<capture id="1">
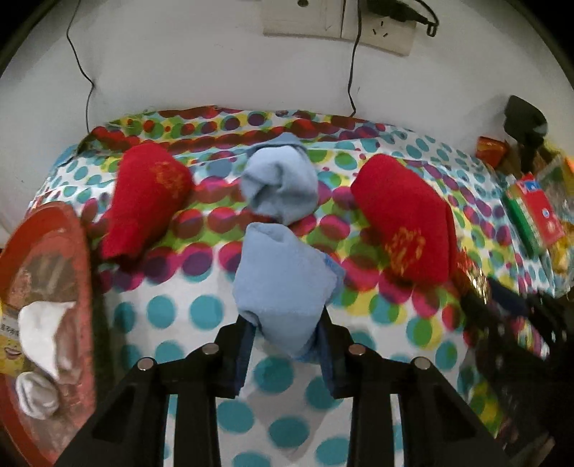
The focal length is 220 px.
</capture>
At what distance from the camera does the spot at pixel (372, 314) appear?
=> I'd say 13.5 cm.
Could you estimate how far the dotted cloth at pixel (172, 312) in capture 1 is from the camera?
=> Close to 13.3 cm.
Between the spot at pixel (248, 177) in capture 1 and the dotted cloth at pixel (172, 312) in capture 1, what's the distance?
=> I'd say 10.5 cm.
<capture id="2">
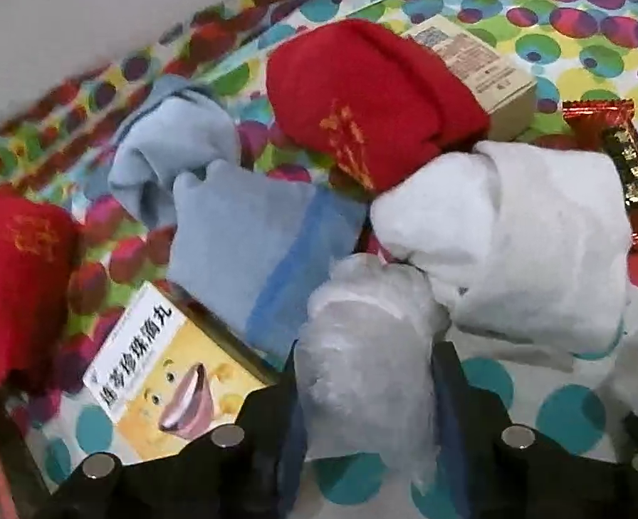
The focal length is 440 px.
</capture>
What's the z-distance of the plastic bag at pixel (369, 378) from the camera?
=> It's about 10.2 cm away.
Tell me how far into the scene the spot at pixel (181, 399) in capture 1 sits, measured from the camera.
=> It's 4.9 cm away.
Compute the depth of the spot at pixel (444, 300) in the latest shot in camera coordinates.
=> That's 12.1 cm.
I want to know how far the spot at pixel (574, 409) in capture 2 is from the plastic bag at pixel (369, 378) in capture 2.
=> Roughly 7.6 cm.
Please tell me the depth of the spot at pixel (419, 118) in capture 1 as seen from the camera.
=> Somewhere near 22.9 cm.
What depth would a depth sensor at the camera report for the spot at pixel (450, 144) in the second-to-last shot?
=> 25.1 cm, roughly.
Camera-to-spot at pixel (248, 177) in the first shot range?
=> I'd estimate 13.7 cm.
